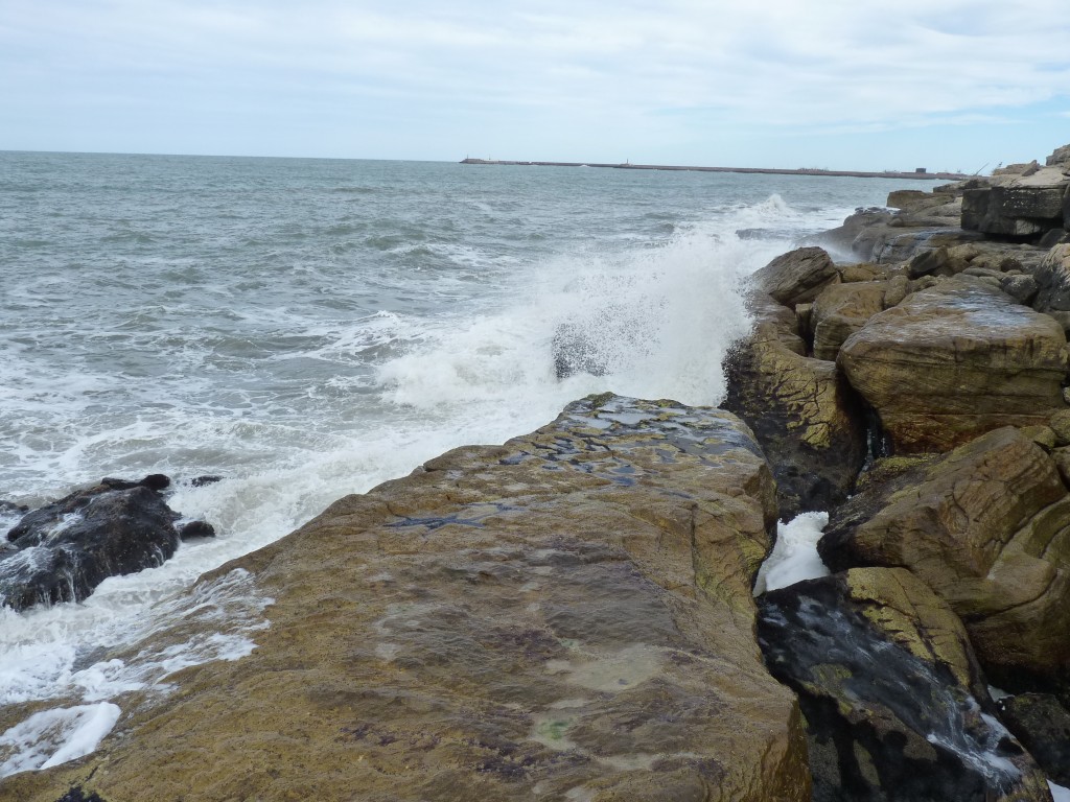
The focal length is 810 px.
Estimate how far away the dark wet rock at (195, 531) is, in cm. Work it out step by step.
Edges: (179, 533), (214, 528)
Physical size ≈ 25.2 cm
Size in the image = √((214 − 179)² + (533 − 528)²) = 35 px
Depth = focal length × physical size / size in the image = 810 × 25.2 / 35 = 583.2 cm
